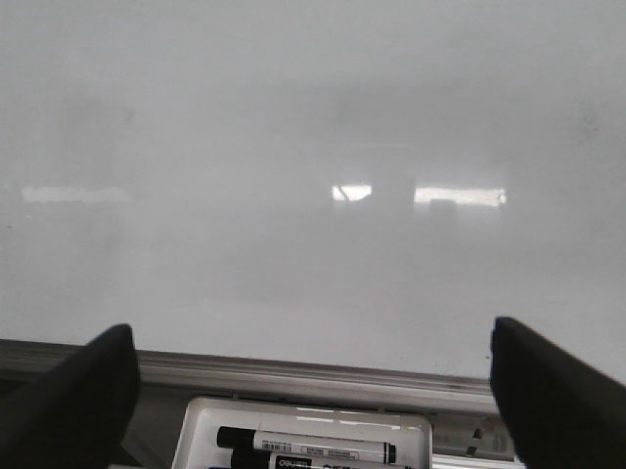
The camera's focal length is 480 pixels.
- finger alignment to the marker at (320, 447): right by 5 mm, then down by 227 mm
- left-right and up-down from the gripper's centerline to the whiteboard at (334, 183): right by 10 mm, then up by 6 mm
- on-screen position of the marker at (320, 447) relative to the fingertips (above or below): below
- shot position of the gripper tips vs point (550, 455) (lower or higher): higher
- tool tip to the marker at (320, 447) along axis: 195 mm
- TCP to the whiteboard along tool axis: 135 mm
